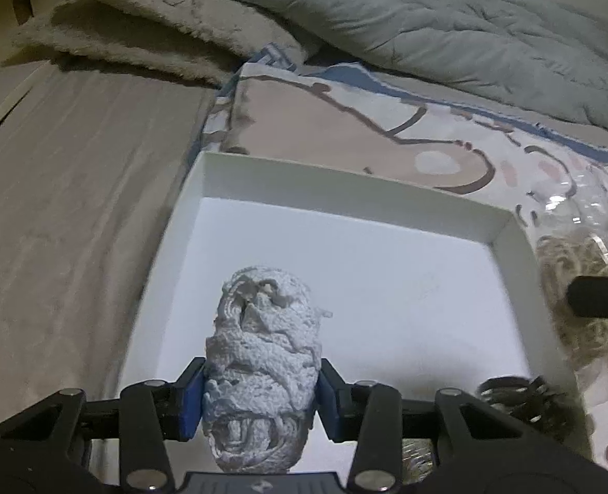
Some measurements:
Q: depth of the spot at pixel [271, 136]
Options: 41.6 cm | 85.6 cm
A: 41.6 cm
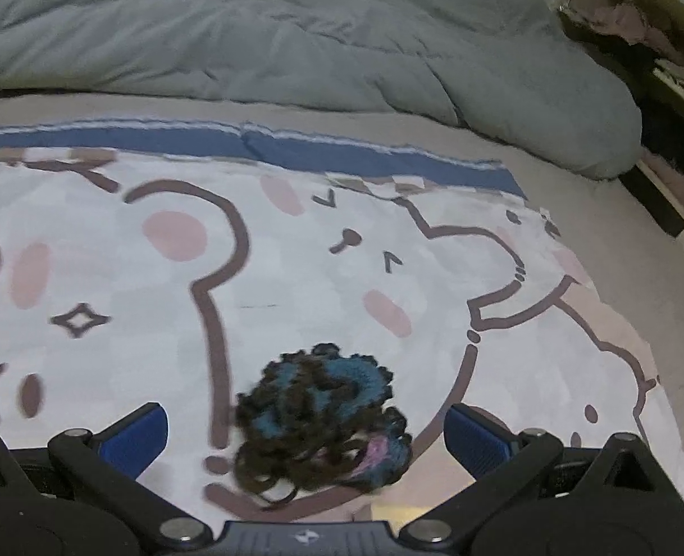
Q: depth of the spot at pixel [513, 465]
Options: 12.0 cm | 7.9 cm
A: 7.9 cm
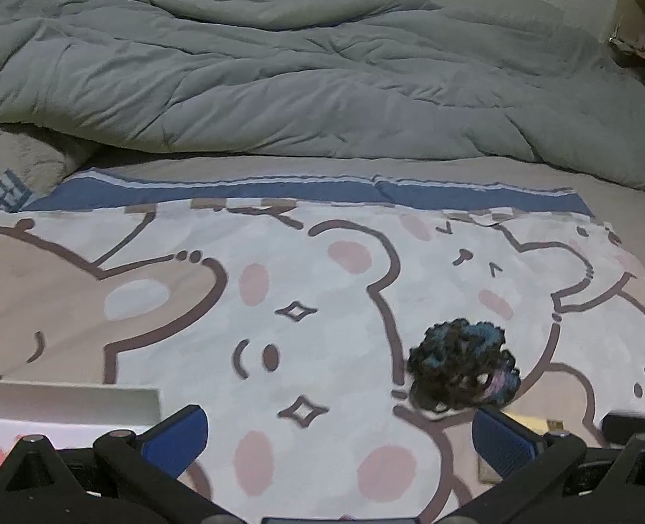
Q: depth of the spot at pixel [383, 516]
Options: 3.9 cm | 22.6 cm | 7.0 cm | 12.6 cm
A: 22.6 cm
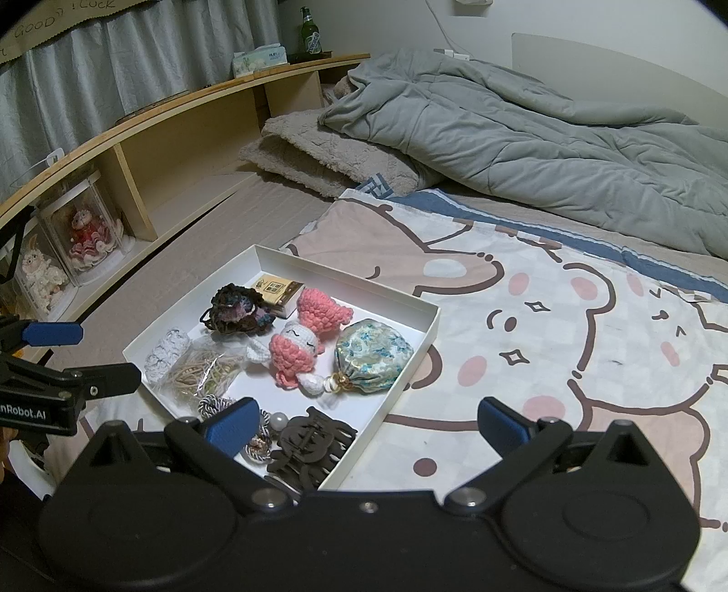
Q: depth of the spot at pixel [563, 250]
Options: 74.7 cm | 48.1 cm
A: 48.1 cm
